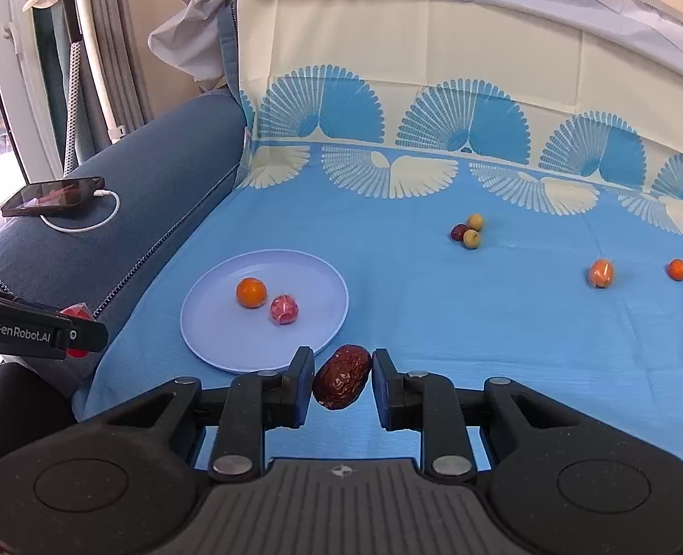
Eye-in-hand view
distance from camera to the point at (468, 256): 20.0 inches.
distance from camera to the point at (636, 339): 14.1 inches.
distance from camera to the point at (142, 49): 35.0 inches.
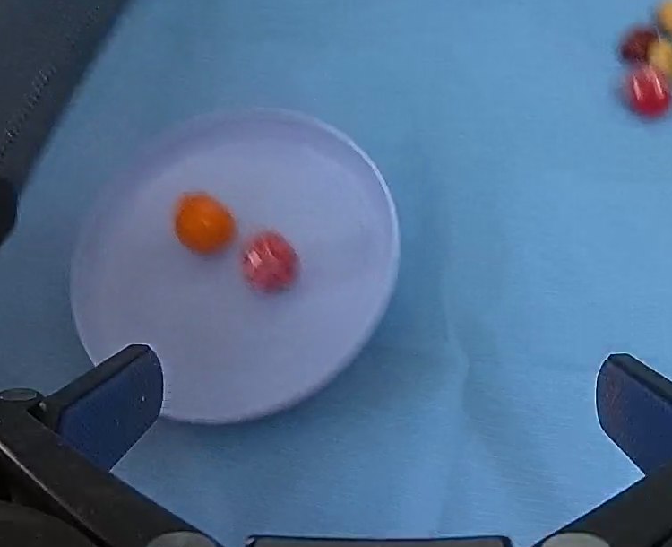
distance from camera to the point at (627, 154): 15.0 inches.
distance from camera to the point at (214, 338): 15.0 inches.
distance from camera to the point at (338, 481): 13.1 inches.
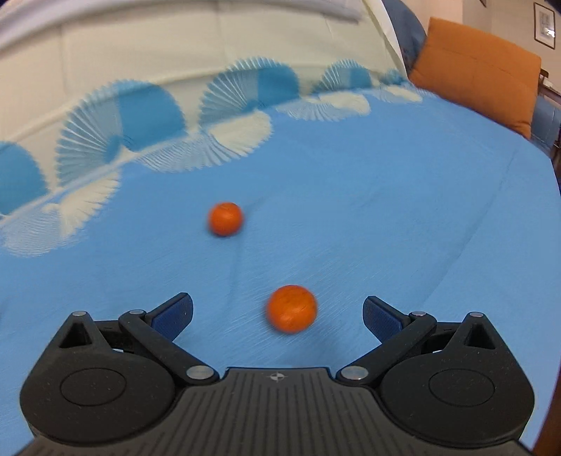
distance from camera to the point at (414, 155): 15.8 inches.
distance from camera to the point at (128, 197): 13.4 inches.
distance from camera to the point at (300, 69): 21.8 inches.
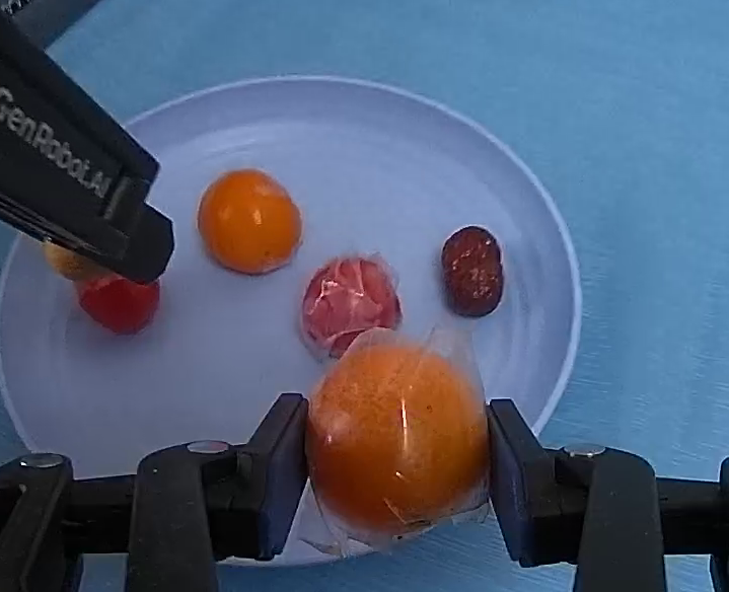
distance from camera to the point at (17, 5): 13.2 inches.
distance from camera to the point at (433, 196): 11.5 inches.
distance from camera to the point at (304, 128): 12.3 inches.
